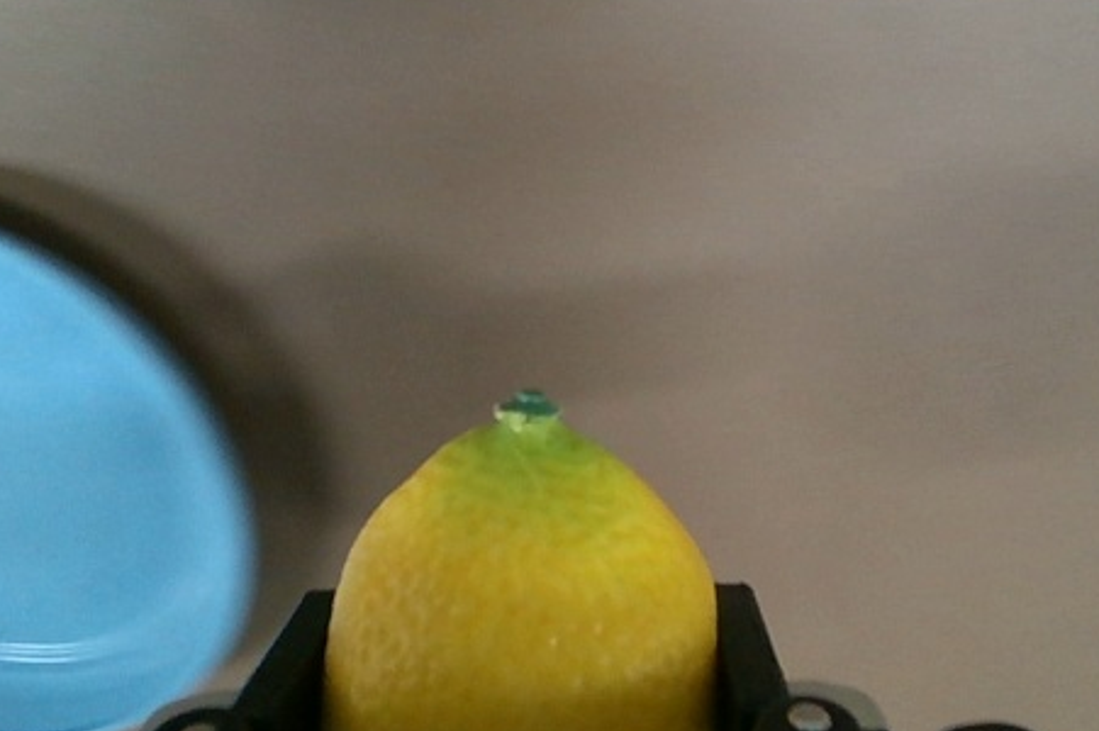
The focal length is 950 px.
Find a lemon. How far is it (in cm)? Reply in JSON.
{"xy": [522, 642], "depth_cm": 11.4}
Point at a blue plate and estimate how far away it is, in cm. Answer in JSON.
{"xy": [30, 532], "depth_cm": 30.1}
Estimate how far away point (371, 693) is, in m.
0.12
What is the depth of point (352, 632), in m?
0.12
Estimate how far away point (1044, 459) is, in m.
0.27
